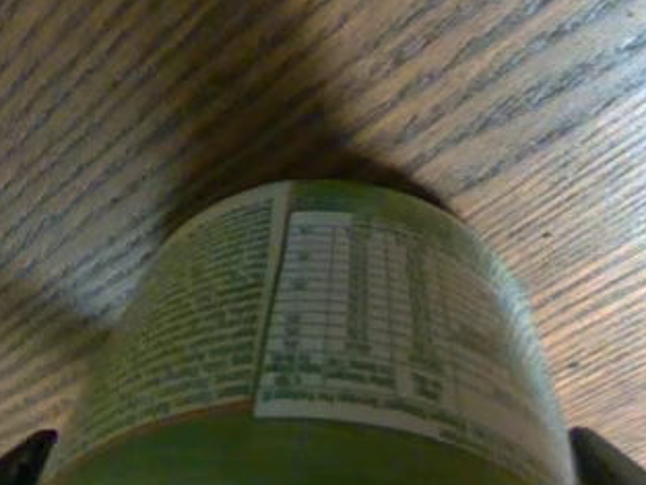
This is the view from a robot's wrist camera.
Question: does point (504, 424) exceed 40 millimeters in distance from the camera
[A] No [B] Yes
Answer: [B]

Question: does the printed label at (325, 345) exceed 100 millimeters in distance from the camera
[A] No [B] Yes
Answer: [A]

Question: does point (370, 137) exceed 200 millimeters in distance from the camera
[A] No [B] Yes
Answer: [A]

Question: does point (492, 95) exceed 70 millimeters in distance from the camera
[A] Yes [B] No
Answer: [A]

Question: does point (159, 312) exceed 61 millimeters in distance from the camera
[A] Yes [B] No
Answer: [A]

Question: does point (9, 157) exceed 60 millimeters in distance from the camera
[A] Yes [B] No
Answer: [A]

